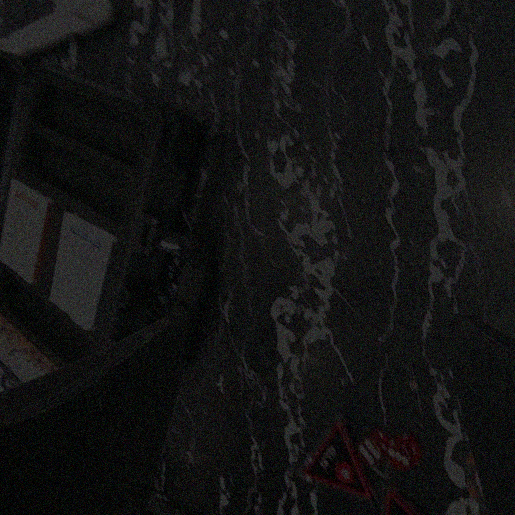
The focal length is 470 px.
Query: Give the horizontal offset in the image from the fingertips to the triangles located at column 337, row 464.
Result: Right by 20 mm.
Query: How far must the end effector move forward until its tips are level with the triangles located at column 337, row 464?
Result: Approx. 28 mm.
